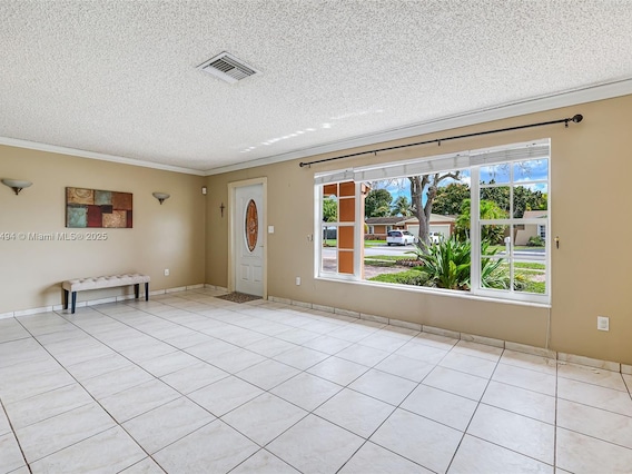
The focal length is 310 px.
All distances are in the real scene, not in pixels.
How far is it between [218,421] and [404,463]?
1164 mm

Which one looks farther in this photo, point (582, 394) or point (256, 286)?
point (256, 286)

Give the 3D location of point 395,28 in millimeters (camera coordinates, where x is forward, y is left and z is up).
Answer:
(1981, -510, 1335)

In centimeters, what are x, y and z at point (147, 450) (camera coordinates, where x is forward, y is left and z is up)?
(176, 95, -120)

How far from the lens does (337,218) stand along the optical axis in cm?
485

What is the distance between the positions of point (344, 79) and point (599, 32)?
173cm

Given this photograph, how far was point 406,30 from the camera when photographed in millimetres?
2003

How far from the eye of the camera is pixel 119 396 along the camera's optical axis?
7.64 feet

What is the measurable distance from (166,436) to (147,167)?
522cm

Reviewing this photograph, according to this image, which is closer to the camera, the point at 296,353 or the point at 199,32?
the point at 199,32

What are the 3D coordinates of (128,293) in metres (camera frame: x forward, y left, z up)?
(5.67, 3.38, -1.01)

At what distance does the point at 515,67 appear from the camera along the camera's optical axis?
2.43 meters

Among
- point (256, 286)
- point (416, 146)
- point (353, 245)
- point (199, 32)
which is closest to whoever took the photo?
point (199, 32)

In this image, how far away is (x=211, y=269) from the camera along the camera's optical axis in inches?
263

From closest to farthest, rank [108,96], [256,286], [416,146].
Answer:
[108,96]
[416,146]
[256,286]

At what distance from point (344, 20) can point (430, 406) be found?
103 inches

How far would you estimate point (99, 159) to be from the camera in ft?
17.2

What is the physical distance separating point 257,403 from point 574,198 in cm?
330

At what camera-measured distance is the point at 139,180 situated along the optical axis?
576 centimetres

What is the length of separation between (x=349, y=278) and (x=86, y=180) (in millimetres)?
4552

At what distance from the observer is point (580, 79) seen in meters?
2.61

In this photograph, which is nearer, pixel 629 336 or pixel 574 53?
pixel 574 53

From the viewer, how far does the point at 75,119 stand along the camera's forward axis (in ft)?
11.9
